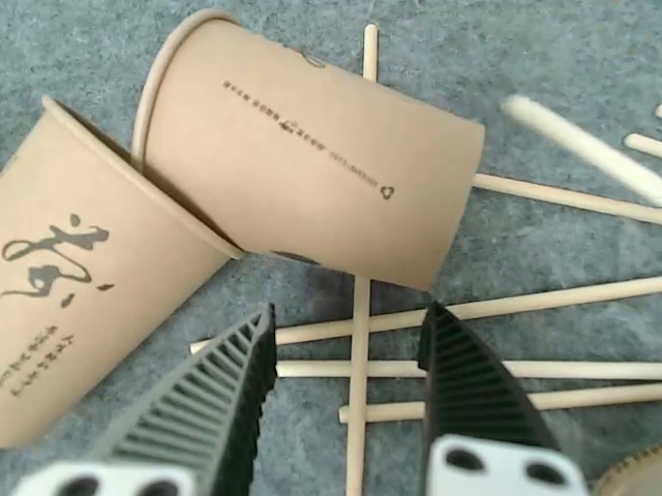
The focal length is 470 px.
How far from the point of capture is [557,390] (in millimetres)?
168

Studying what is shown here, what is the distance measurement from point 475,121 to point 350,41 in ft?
0.211

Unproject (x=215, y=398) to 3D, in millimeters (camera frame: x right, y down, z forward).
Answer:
(-22, 29, 91)

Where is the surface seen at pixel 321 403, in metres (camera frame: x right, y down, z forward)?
(-0.003, 0.055, 0.169)

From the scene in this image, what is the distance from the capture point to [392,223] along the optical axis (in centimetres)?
11.4

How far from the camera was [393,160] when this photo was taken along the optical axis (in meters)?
0.112

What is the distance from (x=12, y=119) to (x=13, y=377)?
0.127 meters

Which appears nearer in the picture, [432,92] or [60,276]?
[60,276]

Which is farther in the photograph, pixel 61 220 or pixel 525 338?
pixel 525 338

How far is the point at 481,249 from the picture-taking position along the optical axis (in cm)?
18.1

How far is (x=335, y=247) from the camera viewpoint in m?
0.120

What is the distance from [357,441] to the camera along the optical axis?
162 mm

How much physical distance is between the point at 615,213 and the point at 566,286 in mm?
36

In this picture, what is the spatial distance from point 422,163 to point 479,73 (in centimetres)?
11.1

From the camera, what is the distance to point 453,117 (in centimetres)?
12.1

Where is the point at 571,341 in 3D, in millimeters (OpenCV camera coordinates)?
(88, 33, 172)

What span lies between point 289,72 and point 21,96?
0.499ft

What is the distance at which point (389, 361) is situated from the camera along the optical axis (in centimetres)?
16.9

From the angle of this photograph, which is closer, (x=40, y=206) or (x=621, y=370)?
(x=40, y=206)

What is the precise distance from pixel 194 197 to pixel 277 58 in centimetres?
4.1

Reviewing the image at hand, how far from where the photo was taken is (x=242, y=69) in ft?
0.376
